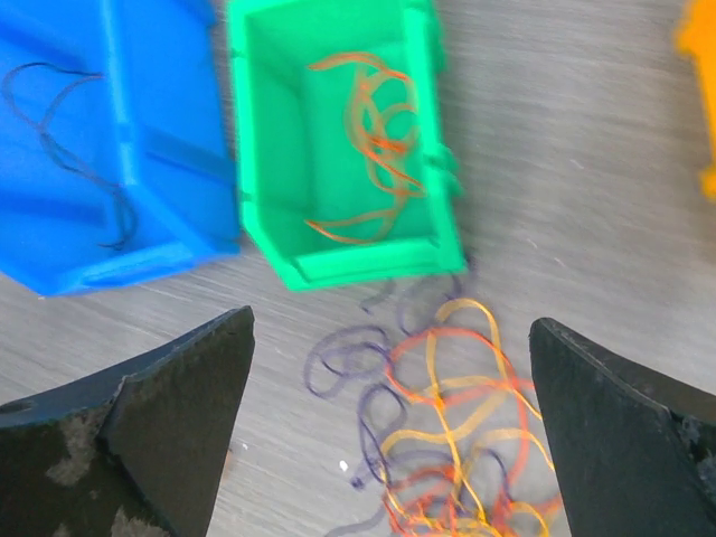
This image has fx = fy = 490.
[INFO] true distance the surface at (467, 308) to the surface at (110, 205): 31.1 cm
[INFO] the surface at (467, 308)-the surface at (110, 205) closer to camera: the surface at (467, 308)
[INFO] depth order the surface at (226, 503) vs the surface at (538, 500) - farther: the surface at (226, 503)
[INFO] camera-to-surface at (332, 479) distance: 34.8 cm
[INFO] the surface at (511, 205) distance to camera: 31.3 cm
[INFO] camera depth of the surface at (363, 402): 34.2 cm
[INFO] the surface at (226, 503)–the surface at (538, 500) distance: 23.2 cm
